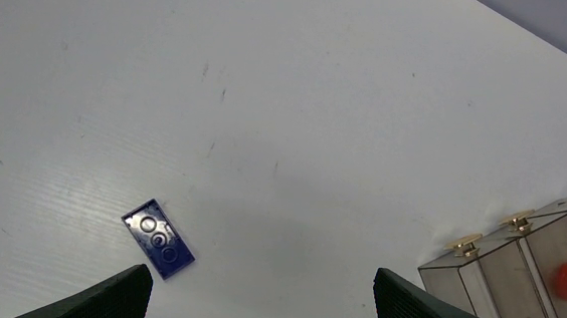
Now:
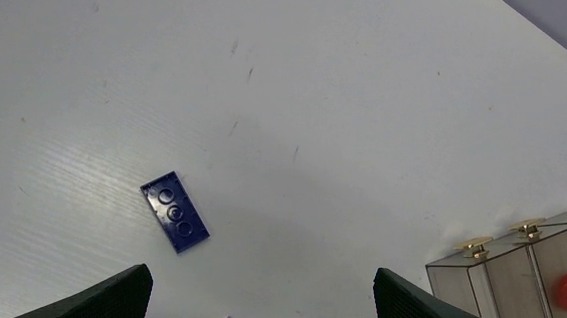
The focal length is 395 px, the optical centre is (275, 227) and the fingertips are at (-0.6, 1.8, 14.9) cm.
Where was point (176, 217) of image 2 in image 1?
[160, 243]
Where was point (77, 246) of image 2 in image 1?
[64, 281]
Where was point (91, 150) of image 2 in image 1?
[71, 186]
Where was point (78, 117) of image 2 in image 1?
[56, 154]
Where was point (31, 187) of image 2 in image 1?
[14, 228]
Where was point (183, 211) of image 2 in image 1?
[166, 237]
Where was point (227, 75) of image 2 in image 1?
[201, 98]
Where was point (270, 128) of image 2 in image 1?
[249, 146]
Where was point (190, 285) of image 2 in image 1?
[180, 310]
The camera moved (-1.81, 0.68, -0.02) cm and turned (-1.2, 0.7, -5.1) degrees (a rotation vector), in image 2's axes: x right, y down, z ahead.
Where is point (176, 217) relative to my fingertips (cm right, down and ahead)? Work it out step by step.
Match in image 1: (160, 243)
Lens distortion: small
Corrected for the turn = (160, 243) rotated by (1.2, -0.7, 5.1) degrees = (154, 224)
Shift in x = 154 - 176 = -22 px
Pixels from centre = 154 - 275 = -121 px
Depth = (focal length * move right - pixels from centre * move ahead) / shift = (395 * (-1.81) - (-121) * (-0.02)) / (-22) = (-714.95 - 2.42) / (-22) = -717.37 / (-22) = 32.6 cm
Right of the camera = (x - centre x) * depth / focal length = (176 - 275) * 32.6 / 395 = -8.2 cm
Down from the camera = (y - centre y) * depth / focal length = (217 - 227) * 32.6 / 395 = -0.8 cm
From the fingertips = (right, down, depth) - fingertips = (-8.2, -0.8, 32.6) - (-0.6, 1.8, 14.9) = (-7.6, -2.6, 17.7) cm
Between the fingers? no
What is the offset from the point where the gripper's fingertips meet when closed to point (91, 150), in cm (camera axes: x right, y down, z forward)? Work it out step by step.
Match in image 1: (71, 186)
Lens distortion: small
Corrected for the turn = (71, 186) rotated by (1.2, -0.7, 5.1) degrees = (69, 159)
Shift in x = 69 - 91 = -22 px
Pixels from centre = 69 - 275 = -206 px
Depth = (focal length * move right - pixels from centre * move ahead) / shift = (395 * (-1.81) - (-206) * (-0.02)) / (-22) = (-714.95 - 4.12) / (-22) = -719.07 / (-22) = 32.7 cm
Right of the camera: about -15.4 cm
Down from the camera: about -6.4 cm
From the fingertips = (right, down, depth) - fingertips = (-15.4, -6.4, 32.7) - (-0.6, 1.8, 14.9) = (-14.8, -8.2, 17.8) cm
Between the fingers? no
